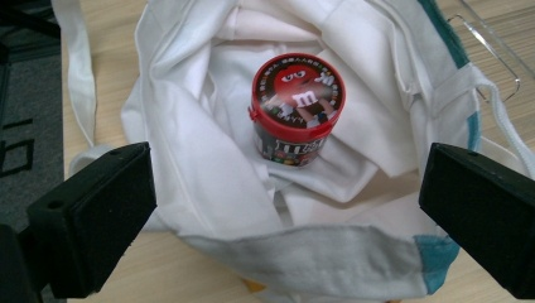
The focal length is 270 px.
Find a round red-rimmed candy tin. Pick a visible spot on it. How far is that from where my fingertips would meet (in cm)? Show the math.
Where the fingertips would meet: pixel (292, 156), depth ≈ 11.2 cm
Round red-rimmed candy tin: pixel (295, 107), depth ≈ 18.0 cm
Ahead = object depth − fingertip depth = 18.0 − 11.2 = 6.8 cm
Right of the fingertips ≈ 0.9 cm
Down from the fingertips ≈ -3.1 cm
Straight-line distance = √(ahead² + right² + down²) = √(6.8² + 0.9² + (-3.1)²) = 7.5 cm
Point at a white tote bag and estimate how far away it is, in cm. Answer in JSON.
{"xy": [319, 230], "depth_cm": 12.7}
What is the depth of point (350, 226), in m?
0.12
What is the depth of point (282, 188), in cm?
20.8
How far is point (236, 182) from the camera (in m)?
0.18
